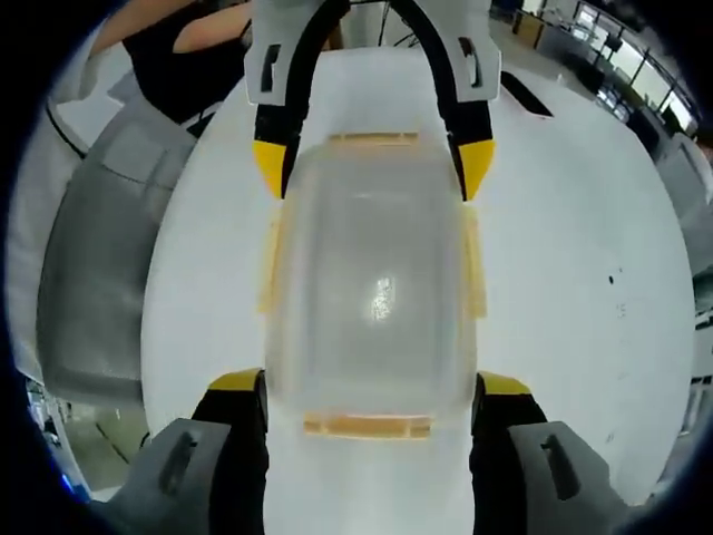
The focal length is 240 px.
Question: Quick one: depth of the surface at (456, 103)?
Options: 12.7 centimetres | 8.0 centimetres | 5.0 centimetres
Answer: 8.0 centimetres

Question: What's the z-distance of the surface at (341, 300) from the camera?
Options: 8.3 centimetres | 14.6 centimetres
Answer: 14.6 centimetres

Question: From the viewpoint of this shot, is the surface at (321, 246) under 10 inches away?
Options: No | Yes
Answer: Yes

